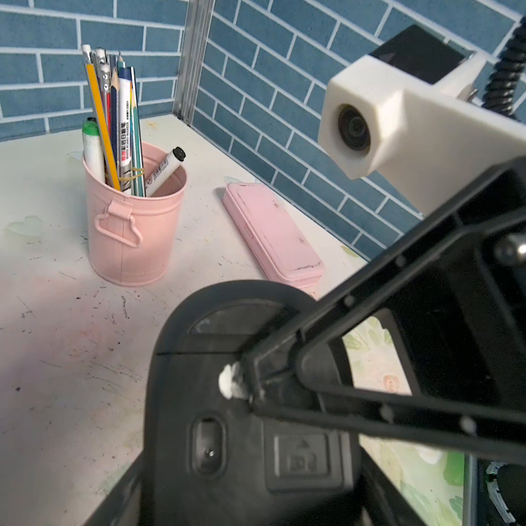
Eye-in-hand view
How far must the fingertips go to be at the pink case at pixel <289, 259>? Answer: approx. 33.5 cm
Operator check: the pink pen cup at pixel <130, 222> left or right of TCP? Answer: left
From this vantage point, how far off is the pink pen cup at pixel <130, 222>? Answer: approx. 26.4 cm
According to the camera on the gripper, do we move up or down to point at the pink pen cup at pixel <130, 222>? Answer: up
